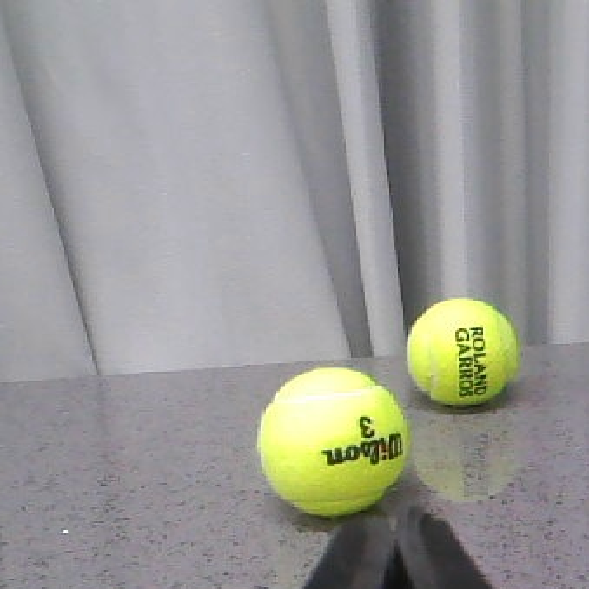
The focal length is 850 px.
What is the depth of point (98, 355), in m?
0.670
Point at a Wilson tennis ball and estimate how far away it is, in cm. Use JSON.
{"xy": [332, 430], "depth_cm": 36.2}
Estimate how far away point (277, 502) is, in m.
0.413
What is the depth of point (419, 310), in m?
0.682
